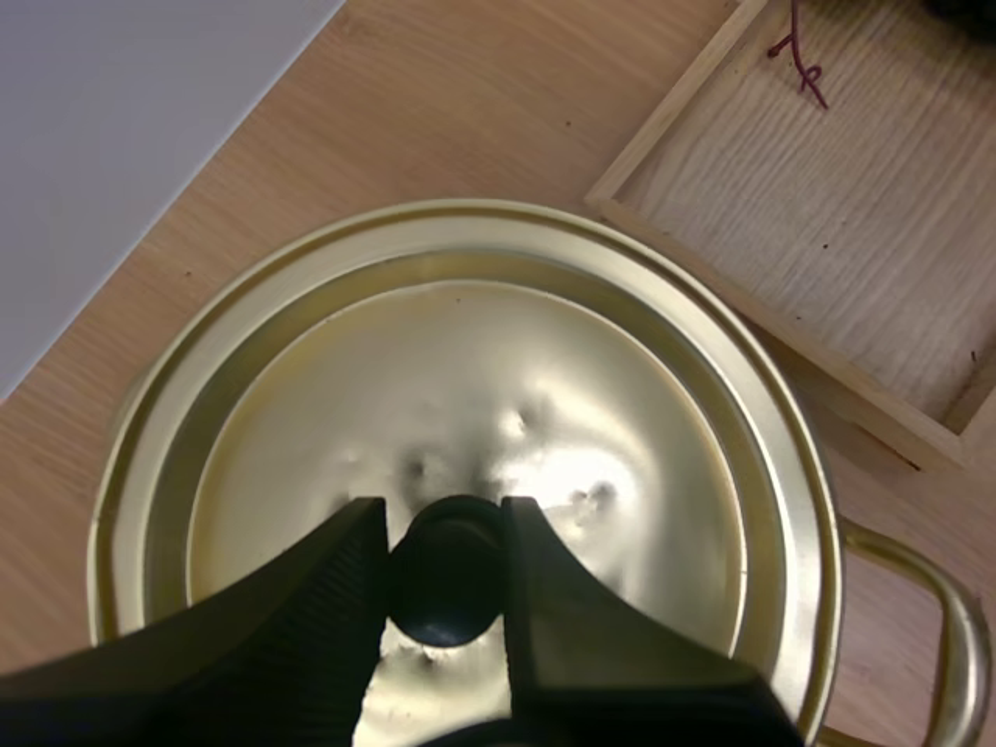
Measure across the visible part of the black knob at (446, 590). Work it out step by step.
True span ≈ 2.9 cm
Endpoints: (446, 498), (446, 648)
Span in pixels = 648 - 498 = 150 px
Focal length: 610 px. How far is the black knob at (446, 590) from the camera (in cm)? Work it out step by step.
Depth = focal length × true span / span in pixels = 610 × 2.9 / 150 = 11.8 cm
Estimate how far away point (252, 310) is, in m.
0.147
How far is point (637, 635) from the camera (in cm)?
6.5
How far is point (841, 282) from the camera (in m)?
0.229
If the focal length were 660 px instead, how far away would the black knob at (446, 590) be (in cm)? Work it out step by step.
Depth = focal length × true span / span in pixels = 660 × 2.9 / 150 = 12.8 cm
